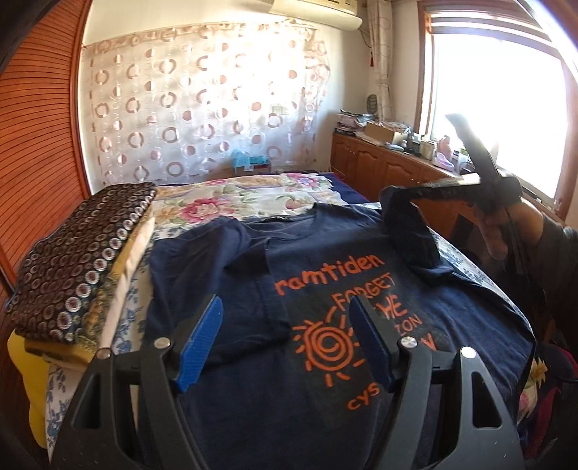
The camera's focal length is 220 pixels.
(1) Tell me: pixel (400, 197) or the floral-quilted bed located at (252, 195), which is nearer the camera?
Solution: Pixel (400, 197)
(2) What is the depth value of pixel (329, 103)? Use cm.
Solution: Approx. 188.3 cm
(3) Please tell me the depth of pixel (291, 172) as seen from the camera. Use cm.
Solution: Approx. 209.1 cm
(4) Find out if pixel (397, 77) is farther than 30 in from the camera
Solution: Yes
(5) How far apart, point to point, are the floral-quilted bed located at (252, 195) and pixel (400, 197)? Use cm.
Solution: Approx. 95.5 cm
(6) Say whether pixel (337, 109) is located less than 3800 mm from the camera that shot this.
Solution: Yes
